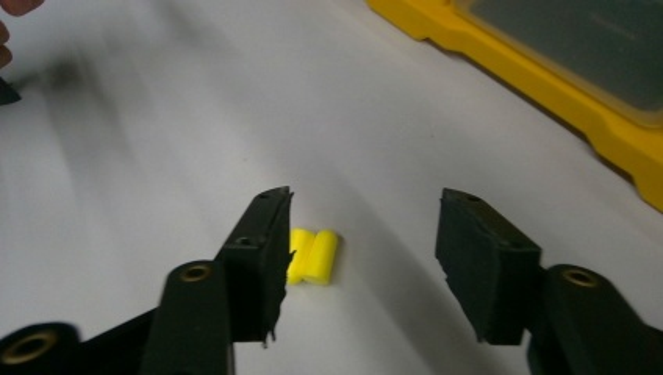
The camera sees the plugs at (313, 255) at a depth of 0.15 m.
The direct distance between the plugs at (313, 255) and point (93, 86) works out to 0.23 m.
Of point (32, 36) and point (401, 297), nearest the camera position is point (401, 297).
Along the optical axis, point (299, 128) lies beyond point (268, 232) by 0.12 m.
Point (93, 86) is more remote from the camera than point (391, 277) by 0.11 m.
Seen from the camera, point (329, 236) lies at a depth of 0.16 m.
